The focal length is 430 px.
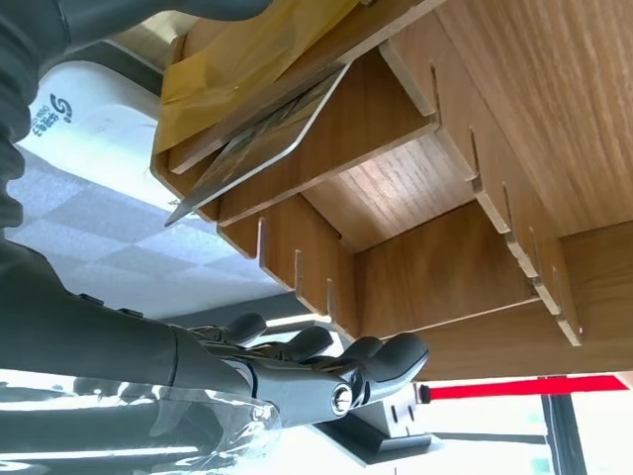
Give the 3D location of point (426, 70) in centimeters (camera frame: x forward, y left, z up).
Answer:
(12.3, -3.2, 4.8)

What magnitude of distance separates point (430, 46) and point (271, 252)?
0.106 m

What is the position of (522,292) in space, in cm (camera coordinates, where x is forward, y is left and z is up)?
(17.4, -8.4, -2.2)

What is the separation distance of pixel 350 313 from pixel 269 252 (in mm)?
60

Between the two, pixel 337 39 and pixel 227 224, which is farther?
pixel 227 224

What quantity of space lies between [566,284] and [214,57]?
17.4cm

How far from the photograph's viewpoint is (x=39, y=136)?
0.205 metres

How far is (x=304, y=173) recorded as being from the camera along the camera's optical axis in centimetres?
14.7

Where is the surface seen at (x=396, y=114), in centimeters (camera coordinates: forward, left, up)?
(12.8, -2.4, 3.7)

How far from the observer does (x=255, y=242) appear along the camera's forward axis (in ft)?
0.618

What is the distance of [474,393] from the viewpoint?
4.362ft

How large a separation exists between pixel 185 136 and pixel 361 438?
1087 millimetres

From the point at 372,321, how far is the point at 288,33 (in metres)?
0.142

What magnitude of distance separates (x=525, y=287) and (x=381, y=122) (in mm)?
96

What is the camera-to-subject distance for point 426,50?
0.416 ft

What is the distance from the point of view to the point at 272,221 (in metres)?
0.199

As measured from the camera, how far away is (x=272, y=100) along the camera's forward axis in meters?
0.127

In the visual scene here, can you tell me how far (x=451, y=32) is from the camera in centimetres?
14.6

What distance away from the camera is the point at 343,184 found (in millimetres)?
206
